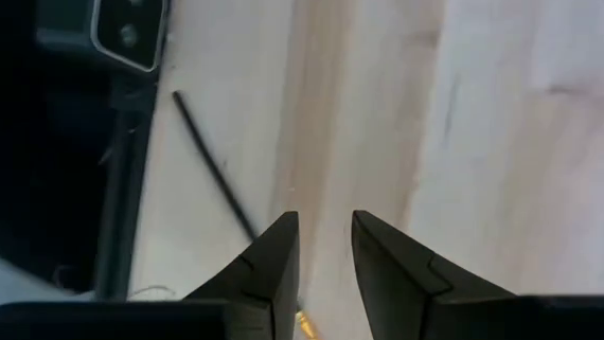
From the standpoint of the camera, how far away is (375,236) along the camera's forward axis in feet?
0.293

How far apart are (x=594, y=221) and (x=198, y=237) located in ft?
0.652

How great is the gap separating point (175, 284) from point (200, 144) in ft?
0.252

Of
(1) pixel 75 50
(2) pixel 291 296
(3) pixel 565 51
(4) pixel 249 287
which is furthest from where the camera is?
(3) pixel 565 51

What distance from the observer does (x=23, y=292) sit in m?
0.201

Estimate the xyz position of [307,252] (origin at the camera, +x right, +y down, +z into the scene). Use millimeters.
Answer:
(3, 43, 179)

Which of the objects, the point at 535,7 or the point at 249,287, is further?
the point at 535,7

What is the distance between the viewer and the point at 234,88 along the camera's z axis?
0.592 ft

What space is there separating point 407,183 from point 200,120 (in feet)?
0.367

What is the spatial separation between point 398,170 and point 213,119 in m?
0.099

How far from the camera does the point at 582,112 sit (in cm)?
16.6

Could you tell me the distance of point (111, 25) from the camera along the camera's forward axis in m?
0.139

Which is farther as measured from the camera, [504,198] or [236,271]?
[504,198]

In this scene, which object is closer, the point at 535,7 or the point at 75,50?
the point at 75,50

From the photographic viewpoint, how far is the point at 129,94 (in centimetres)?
18.0

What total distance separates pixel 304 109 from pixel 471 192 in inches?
3.66

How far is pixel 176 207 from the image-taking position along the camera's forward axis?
0.604 ft

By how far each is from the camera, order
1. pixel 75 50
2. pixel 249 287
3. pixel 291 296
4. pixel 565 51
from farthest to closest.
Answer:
pixel 565 51
pixel 75 50
pixel 291 296
pixel 249 287

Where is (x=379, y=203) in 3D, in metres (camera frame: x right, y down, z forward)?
(0.039, 0.017, 0.175)

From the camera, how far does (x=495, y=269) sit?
0.561 ft

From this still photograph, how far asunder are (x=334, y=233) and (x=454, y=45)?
0.366ft

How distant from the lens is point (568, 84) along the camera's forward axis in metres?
0.167

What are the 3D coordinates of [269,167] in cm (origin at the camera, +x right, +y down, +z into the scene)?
(-1.7, -0.1, 18.0)
